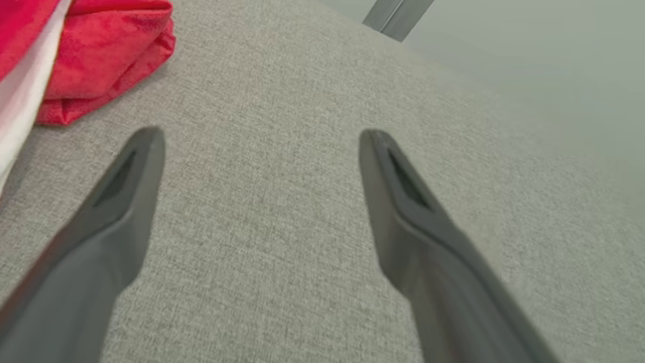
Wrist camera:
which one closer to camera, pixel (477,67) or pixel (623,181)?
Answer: pixel (623,181)
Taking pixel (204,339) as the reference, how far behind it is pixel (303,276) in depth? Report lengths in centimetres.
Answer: 3.6
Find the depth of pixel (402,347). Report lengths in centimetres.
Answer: 22.2
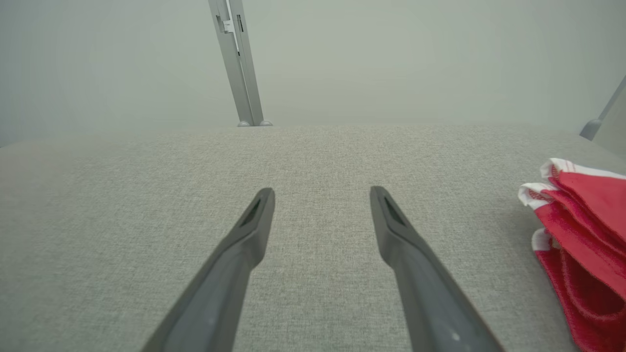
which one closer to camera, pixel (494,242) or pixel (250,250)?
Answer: pixel (250,250)
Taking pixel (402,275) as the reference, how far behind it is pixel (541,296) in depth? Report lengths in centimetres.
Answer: 8.2
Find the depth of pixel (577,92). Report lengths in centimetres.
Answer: 59.0
